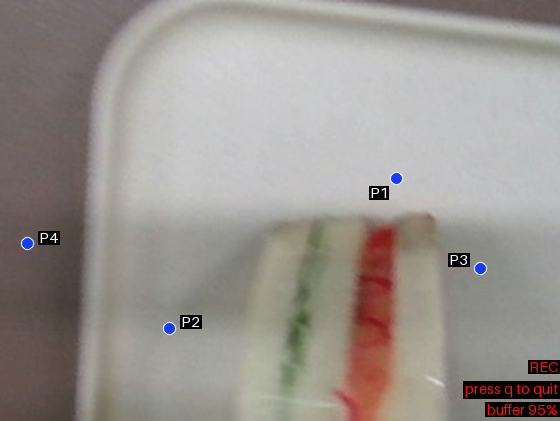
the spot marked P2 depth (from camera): 22.2 cm.
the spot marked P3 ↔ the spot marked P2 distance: 9.5 cm.
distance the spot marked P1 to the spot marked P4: 11.1 cm.
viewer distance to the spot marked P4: 22.2 cm.
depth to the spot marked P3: 22.3 cm.
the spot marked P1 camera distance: 22.0 cm.
